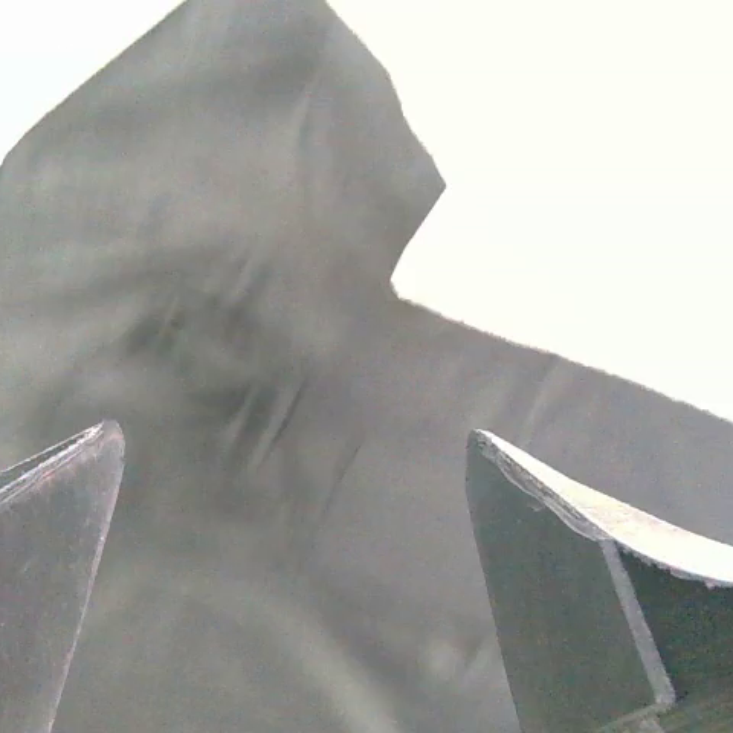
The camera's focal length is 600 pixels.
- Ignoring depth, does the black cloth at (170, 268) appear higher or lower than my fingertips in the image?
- Higher.
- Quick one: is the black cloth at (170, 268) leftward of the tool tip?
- Yes.
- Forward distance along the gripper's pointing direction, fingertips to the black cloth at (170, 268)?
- Roughly 12.5 cm.
